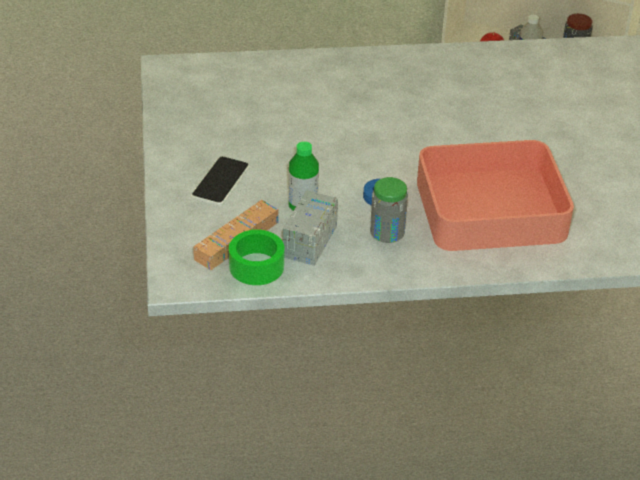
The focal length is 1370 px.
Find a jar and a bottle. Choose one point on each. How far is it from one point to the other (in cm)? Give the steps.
Jar: at (389, 210), depth ≈ 254.8 cm
Bottle: at (302, 174), depth ≈ 260.6 cm
Difference in the image plane ≈ 17.7 cm
Depth difference = 260.6 − 254.8 = 5.8 cm
Total distance = √(difference in the image plane² + depth difference²) = √(17.7² + 5.8²) = 18.6 cm
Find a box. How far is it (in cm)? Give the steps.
Pixel: (310, 227)
Edges: (292, 259), (327, 195)
Apparent size = √((327 − 292)² + (259 − 195)²) = 73 px
Actual size ≈ 14.1 cm
Distance = focal length × actual size / apparent size = 1370 × 14.1 / 73 = 264.6 cm
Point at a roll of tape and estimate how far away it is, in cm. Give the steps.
Pixel: (256, 268)
Edges: (229, 257), (283, 257)
Apparent size = 283 − 229 = 54 px
Actual size ≈ 9.8 cm
Distance = focal length × actual size / apparent size = 1370 × 9.8 / 54 = 248.6 cm
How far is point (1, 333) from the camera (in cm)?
354.8
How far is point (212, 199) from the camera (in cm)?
268.1
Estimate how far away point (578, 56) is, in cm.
311.7
